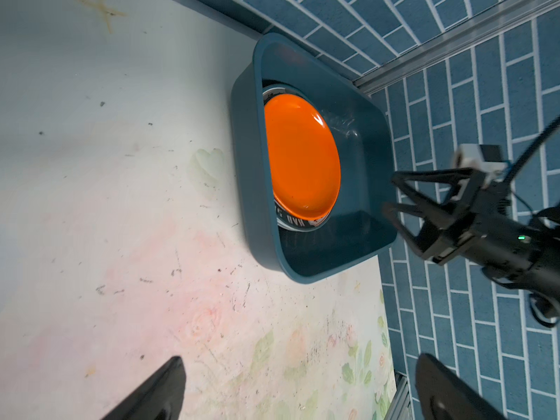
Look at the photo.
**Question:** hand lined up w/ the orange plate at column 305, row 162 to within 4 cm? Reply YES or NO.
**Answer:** YES.

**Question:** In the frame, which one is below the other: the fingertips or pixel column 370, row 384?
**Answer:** Pixel column 370, row 384.

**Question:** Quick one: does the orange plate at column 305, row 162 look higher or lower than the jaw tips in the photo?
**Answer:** Higher.

